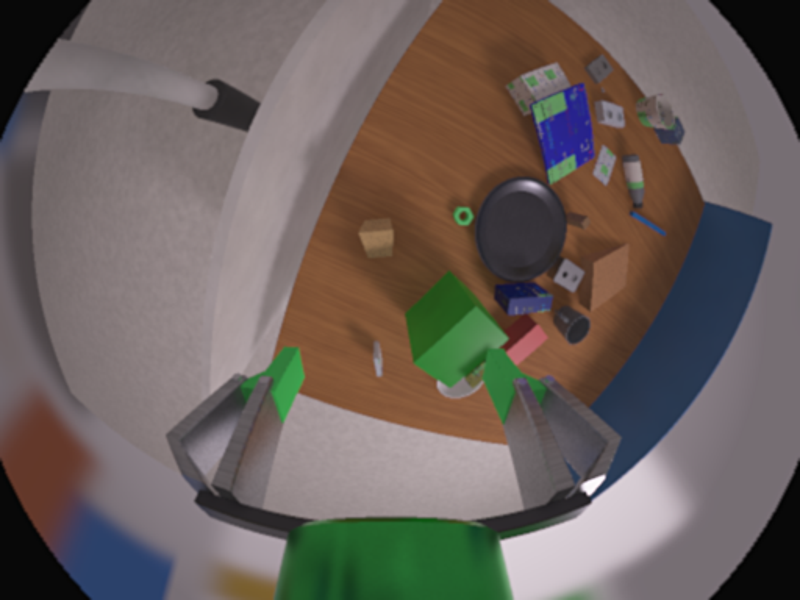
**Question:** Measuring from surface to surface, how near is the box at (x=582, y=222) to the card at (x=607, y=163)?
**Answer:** about 0.118 m

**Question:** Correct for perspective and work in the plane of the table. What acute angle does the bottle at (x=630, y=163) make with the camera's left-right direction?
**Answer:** about 67°

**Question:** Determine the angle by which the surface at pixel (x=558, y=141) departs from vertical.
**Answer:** about 66°

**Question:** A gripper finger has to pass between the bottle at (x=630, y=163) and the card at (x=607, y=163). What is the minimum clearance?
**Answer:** about 0.019 m

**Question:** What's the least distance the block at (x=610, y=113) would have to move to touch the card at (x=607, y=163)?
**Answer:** about 0.055 m

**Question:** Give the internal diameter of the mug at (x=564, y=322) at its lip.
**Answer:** about 0.074 m

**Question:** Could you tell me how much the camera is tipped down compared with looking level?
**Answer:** about 65°

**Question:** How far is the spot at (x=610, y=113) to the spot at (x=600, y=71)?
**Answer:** about 0.112 m

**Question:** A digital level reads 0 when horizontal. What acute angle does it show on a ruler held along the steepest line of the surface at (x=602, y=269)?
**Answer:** about 15°

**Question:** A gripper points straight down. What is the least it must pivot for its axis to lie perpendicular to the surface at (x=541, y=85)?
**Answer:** about 0°

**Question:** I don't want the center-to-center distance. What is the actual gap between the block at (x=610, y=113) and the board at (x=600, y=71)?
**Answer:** about 0.051 m

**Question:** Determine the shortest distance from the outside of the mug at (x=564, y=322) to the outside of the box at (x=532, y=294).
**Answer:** about 0.058 m

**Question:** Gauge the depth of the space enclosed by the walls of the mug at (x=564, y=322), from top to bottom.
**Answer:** about 0.064 m

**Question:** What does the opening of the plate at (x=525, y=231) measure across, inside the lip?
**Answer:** about 0.214 m

